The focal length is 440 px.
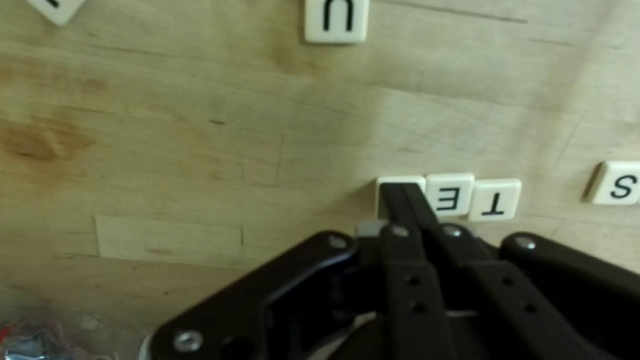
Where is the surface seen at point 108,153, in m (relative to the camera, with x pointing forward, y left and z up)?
(0.161, 0.077, 0.010)

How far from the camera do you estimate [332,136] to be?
16.1cm

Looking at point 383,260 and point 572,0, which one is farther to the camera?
point 572,0

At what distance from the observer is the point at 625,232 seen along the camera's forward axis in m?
0.19

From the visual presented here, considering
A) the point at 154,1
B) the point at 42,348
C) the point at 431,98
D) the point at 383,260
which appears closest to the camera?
the point at 383,260

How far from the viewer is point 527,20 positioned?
139 millimetres

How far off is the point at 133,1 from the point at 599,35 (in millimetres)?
146

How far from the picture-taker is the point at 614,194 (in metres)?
0.18

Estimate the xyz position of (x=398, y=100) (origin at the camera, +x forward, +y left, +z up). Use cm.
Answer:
(15.3, -2.7, 2.8)

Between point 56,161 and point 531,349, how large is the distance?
0.16 metres

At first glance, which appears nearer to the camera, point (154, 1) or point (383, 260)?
point (383, 260)

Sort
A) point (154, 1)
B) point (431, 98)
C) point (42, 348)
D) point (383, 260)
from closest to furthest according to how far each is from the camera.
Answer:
point (383, 260), point (154, 1), point (431, 98), point (42, 348)

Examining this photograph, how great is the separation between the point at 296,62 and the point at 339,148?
3.6cm

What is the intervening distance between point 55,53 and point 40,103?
20 millimetres

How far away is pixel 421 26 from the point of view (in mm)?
139

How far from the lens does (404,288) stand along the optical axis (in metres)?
0.10

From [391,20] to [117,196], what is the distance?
4.74 inches

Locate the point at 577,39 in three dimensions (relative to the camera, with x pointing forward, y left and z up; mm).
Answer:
(143, -83, 46)

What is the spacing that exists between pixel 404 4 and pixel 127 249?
0.14 meters

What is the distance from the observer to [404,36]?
141 millimetres

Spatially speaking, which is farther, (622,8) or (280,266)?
(622,8)

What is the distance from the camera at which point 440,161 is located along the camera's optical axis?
0.17 metres

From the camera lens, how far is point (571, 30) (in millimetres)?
142
